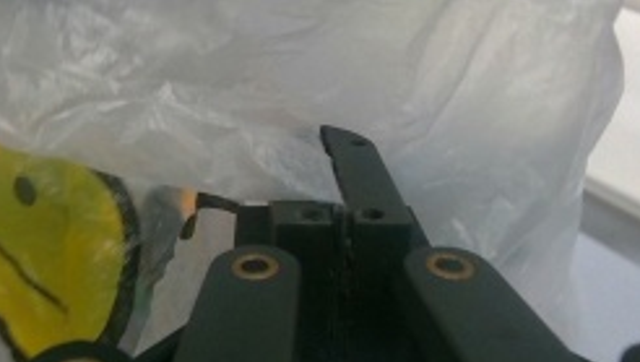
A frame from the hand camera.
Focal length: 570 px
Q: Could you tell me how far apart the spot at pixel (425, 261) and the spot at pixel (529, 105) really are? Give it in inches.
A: 3.5 inches
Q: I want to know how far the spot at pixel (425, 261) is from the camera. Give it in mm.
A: 75 millimeters
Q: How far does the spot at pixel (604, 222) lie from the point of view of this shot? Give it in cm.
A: 28.7 centimeters
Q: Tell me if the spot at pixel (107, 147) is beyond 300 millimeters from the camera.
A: No
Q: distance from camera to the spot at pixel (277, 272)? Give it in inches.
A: 2.8 inches
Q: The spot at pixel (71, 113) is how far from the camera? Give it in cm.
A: 12.9 centimeters
